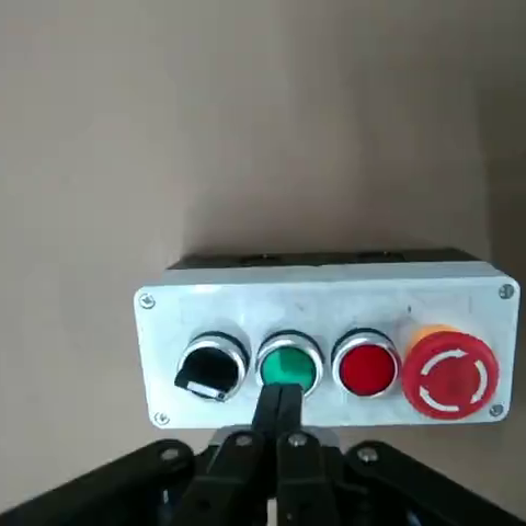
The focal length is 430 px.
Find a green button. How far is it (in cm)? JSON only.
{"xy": [288, 364], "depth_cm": 18.0}
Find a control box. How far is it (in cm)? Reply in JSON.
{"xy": [390, 339], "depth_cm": 18.6}
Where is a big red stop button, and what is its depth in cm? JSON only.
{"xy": [449, 369], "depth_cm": 16.9}
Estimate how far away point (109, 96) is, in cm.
22.8
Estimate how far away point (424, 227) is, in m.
0.243
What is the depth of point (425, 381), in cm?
16.9
